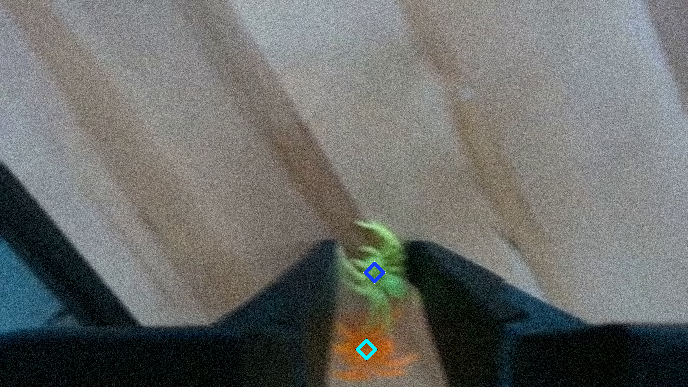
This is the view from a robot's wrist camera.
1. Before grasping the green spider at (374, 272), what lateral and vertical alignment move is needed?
Left by 0.004 m, then down by 0.000 m
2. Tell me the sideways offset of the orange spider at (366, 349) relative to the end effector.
Left by 0.006 m
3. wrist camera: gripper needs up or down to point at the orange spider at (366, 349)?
Down
